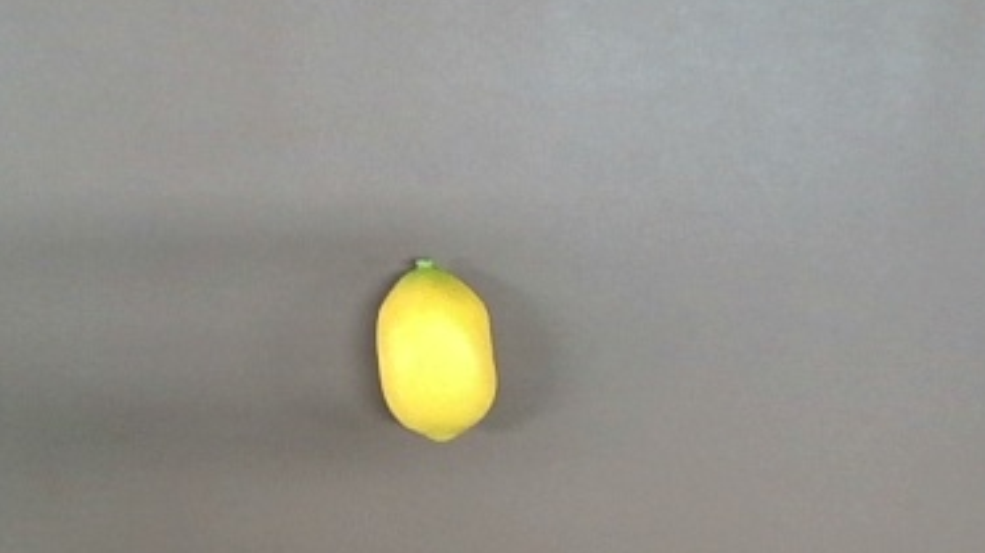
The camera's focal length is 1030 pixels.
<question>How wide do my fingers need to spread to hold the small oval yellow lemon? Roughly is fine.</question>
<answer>About 5 cm, judging by the image.</answer>
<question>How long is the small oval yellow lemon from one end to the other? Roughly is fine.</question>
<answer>It's 9 cm long.</answer>
